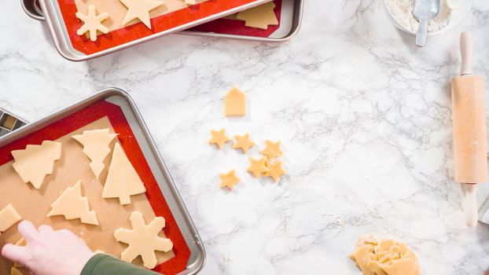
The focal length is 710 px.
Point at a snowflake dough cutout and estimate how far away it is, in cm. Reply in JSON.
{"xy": [143, 240], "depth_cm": 138.7}
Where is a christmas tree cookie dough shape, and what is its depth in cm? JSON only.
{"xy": [122, 178], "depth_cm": 138.2}
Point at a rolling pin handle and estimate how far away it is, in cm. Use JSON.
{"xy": [466, 53], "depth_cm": 142.9}
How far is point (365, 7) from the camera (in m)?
1.474
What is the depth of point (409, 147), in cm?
148.3
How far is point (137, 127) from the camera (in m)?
1.401
